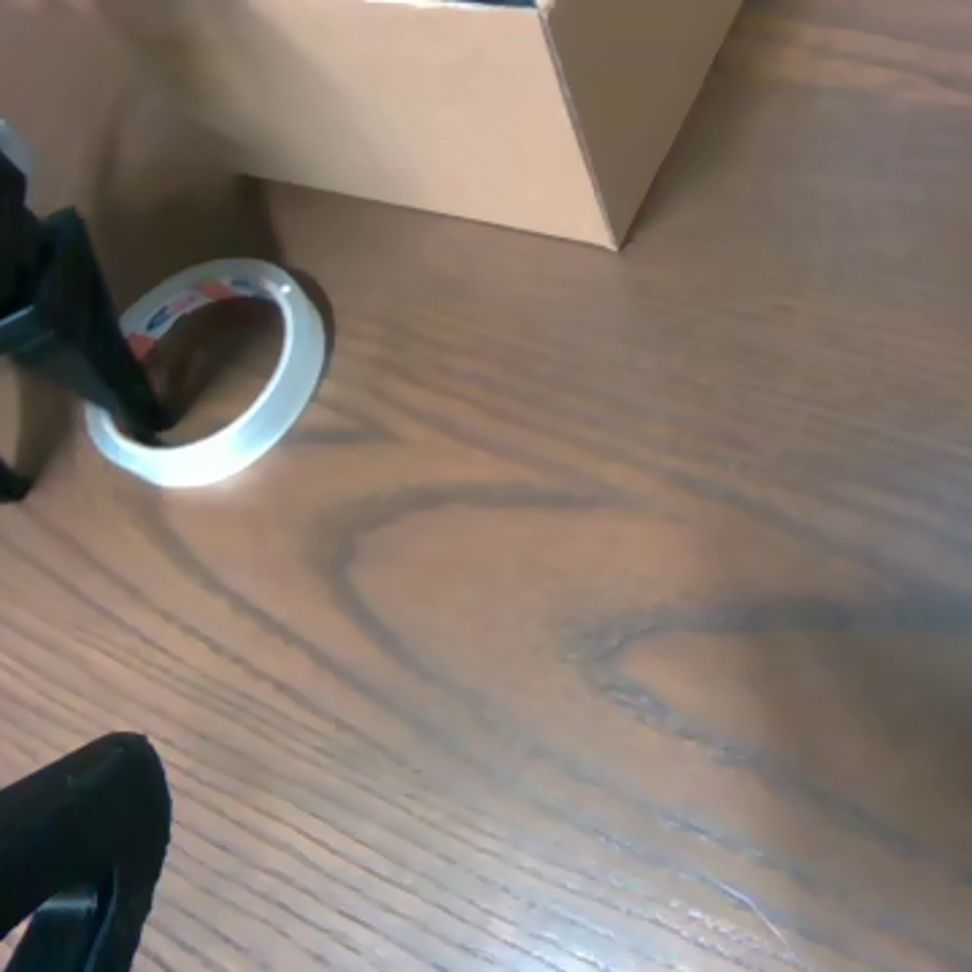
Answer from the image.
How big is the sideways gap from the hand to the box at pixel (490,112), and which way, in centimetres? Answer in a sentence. Lining my fingers up with the box at pixel (490,112) takes a sideways move of 3.2 centimetres left.
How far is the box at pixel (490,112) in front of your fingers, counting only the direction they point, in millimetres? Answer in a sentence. The approach-axis offset between the TCP and the box at pixel (490,112) is 227 millimetres.
